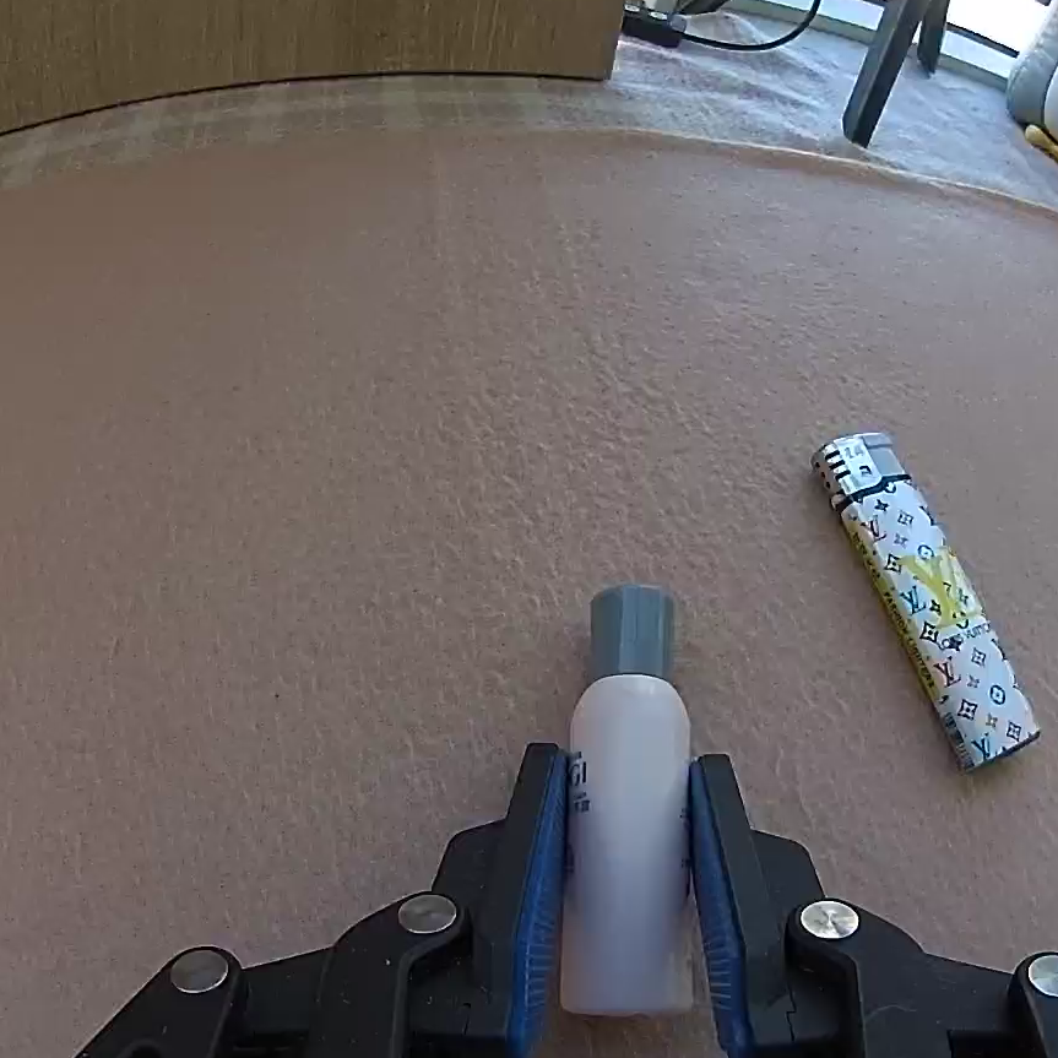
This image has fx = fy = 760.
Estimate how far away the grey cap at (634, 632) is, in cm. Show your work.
True span ≈ 1.5 cm
Endpoints: (590, 632), (673, 632)
Apparent span = 673 − 590 = 83 px
Depth = focal length × true span / apparent span = 760 × 1.5 / 83 = 13.7 cm
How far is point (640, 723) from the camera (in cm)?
11.8
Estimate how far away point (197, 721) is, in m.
0.117
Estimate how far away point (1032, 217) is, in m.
0.297
